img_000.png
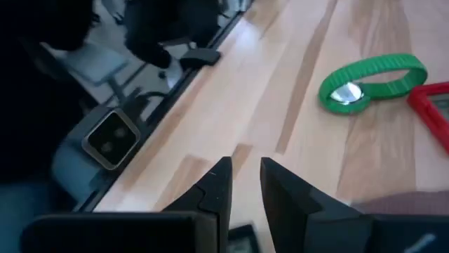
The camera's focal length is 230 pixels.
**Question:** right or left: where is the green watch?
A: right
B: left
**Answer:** A

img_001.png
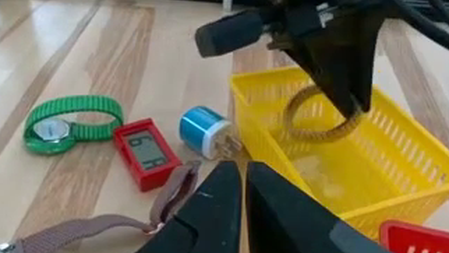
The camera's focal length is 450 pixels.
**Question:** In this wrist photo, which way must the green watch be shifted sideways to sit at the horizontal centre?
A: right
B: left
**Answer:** A

